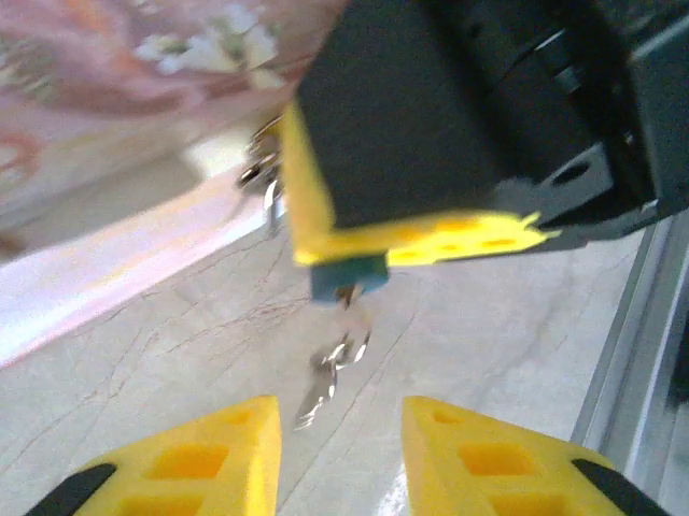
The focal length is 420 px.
the padlock located at (350, 277) in-plane TCP correction - 2 mm right, then 22 mm up
estimated depth of the padlock located at (350, 277) - 105 mm
end effector lateral offset to the key located at (320, 392) - 8 mm left
the key located at (320, 392) depth - 171 mm
